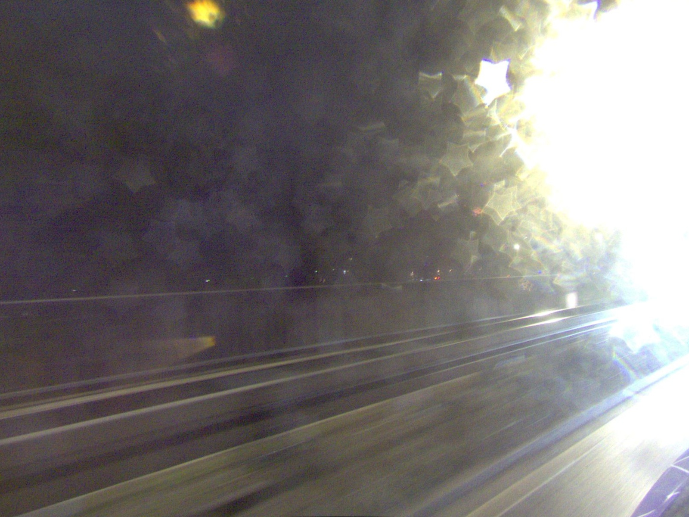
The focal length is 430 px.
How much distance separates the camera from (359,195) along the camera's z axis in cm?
1528

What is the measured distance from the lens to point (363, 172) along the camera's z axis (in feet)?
49.4

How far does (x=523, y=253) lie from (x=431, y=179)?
408 centimetres

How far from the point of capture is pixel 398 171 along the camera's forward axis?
15.4m

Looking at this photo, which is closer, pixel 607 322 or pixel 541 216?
pixel 607 322

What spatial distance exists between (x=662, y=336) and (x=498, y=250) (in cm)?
489

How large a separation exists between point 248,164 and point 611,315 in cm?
7443

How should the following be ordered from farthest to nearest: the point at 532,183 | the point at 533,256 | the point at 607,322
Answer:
the point at 533,256, the point at 532,183, the point at 607,322

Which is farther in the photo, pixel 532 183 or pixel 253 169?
pixel 253 169

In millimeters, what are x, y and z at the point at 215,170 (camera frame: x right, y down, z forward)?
(-21455, -14010, 70554)

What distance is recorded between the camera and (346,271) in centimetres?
1698

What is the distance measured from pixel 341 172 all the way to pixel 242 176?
65.2m

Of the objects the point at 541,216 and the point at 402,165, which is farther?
the point at 402,165

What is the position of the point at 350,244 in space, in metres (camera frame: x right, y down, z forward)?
(0.23, -0.52, 16.41)

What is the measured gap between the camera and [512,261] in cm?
1273

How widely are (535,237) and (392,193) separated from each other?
4.97 metres

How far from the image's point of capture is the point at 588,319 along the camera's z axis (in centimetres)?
515

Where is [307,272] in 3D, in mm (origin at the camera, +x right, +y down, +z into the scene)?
(-1500, 533, 17499)

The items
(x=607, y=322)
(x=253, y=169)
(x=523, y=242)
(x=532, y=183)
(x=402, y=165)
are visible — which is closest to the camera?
(x=607, y=322)

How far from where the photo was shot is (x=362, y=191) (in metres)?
15.1

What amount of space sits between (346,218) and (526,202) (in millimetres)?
6019

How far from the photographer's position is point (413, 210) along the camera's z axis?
49.6 ft

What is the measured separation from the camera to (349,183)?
48.0ft
